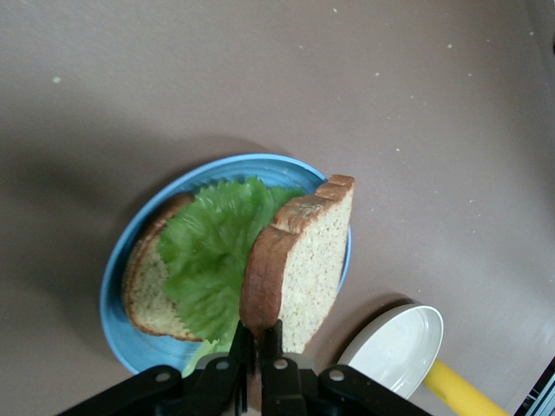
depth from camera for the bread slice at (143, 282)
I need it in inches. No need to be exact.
The bread slice at (143, 282) sits 9 inches from the camera.

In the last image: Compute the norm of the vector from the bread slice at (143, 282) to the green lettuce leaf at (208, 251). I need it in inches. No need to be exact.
A straight line from the bread slice at (143, 282) to the green lettuce leaf at (208, 251) would be 2 inches long.

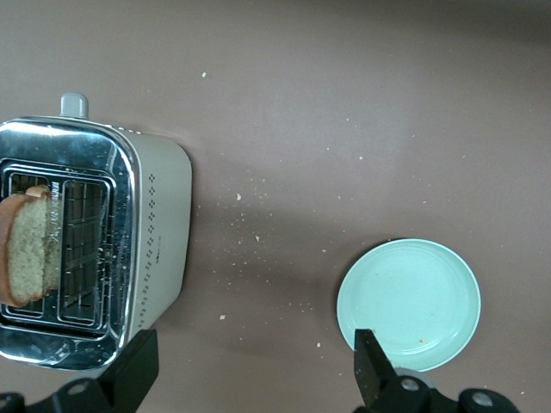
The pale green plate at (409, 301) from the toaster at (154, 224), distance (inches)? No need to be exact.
Taking depth into account, the pale green plate at (409, 301) and the toaster at (154, 224) are 14 inches apart.

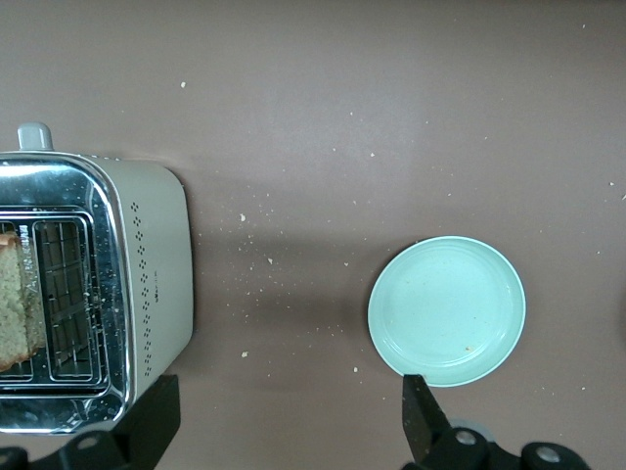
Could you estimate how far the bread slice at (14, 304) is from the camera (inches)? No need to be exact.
Along the camera's viewing axis, the bread slice at (14, 304) is 12 inches out.

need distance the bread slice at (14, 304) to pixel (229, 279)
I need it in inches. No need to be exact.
Between the bread slice at (14, 304) and pixel (229, 279), the distance is 9 inches.

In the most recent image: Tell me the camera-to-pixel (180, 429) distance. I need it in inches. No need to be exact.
Pixel (180, 429) appears at a camera distance of 21 inches.

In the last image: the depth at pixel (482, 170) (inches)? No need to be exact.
Seen from the camera, pixel (482, 170) lies at a depth of 19 inches.

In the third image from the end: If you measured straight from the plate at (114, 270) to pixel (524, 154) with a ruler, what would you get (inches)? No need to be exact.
Straight-line distance, the plate at (114, 270) to pixel (524, 154): 21 inches.

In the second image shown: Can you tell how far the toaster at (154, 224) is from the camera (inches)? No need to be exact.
Along the camera's viewing axis, the toaster at (154, 224) is 14 inches out.

